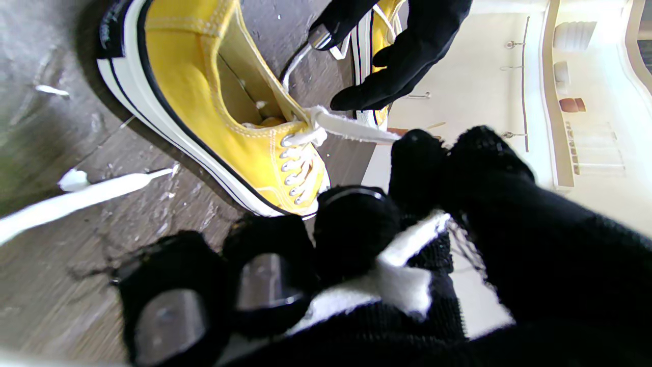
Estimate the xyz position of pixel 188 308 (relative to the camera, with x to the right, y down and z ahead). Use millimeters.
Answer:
(-28, 25, 58)

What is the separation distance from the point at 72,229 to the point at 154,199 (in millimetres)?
46

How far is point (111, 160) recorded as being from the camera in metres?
0.144

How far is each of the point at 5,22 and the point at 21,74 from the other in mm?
17

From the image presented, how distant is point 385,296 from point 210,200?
7.64 inches

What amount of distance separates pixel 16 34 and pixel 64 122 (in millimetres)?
34

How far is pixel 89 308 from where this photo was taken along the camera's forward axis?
151mm

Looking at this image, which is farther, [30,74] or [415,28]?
[415,28]

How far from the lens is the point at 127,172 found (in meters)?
0.154

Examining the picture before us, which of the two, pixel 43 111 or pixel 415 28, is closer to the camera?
pixel 43 111

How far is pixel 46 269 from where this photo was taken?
0.129 meters

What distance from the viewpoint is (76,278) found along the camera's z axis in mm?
142

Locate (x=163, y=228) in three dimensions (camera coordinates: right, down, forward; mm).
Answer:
(-108, 27, 187)

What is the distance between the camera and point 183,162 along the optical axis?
0.631 ft

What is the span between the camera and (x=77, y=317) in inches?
5.72

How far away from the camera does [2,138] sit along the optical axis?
0.102 metres

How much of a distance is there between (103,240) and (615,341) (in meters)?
0.199

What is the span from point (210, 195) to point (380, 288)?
192 millimetres

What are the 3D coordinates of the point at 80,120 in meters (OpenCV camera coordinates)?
(-0.110, -0.031, 0.125)

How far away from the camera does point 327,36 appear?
0.635 feet

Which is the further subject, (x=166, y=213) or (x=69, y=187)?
(x=166, y=213)
